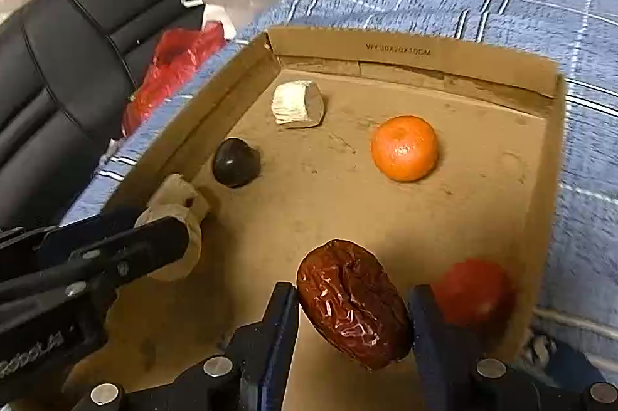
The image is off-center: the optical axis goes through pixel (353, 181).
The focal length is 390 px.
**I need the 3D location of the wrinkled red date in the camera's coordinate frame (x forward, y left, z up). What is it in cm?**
(10.9, -0.1, -3.2)

